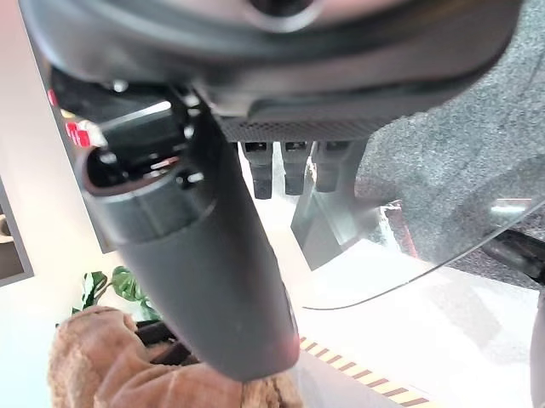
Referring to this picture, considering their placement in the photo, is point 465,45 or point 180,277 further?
point 180,277

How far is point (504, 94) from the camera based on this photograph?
21.7 centimetres

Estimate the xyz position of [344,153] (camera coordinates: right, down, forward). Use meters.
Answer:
(0.033, -0.026, 0.115)

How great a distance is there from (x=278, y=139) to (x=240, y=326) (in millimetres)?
64

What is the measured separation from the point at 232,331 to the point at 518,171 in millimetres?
304

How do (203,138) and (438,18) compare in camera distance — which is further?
(203,138)

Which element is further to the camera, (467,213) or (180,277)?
(467,213)

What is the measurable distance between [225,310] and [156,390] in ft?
0.414

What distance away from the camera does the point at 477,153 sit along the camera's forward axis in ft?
0.816

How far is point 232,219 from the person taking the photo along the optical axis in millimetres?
72

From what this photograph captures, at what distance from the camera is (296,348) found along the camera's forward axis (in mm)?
122

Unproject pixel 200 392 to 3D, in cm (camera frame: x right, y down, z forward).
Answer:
(-4.3, 11.3, 15.9)

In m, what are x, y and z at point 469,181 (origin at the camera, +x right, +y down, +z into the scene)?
(0.205, -0.031, 0.263)

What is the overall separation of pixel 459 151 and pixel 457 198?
51mm

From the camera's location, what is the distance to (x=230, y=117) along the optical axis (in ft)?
0.211

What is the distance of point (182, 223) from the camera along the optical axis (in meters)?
0.062

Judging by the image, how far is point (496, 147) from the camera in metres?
0.239

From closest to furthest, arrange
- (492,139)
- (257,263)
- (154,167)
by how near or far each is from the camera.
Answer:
1. (154,167)
2. (257,263)
3. (492,139)

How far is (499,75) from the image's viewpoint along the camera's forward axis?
0.212 metres

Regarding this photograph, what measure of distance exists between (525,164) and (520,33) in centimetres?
11.3

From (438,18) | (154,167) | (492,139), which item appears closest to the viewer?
(438,18)

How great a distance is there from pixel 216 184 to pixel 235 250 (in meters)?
0.021

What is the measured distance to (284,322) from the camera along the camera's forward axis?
0.336 ft
